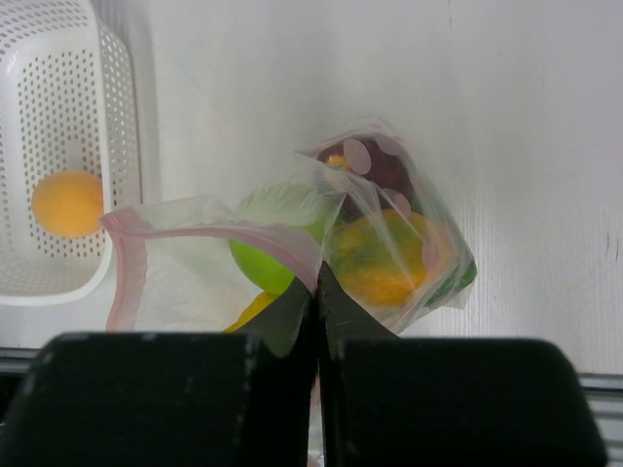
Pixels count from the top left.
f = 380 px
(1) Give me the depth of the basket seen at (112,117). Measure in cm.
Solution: 42.0
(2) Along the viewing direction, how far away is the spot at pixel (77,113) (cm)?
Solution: 50.2
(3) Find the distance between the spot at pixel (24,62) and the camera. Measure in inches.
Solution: 20.4
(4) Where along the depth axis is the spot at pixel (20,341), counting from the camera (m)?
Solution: 0.545
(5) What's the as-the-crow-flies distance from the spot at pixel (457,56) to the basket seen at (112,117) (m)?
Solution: 0.379
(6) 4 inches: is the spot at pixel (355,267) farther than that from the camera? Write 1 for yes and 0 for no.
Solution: 1
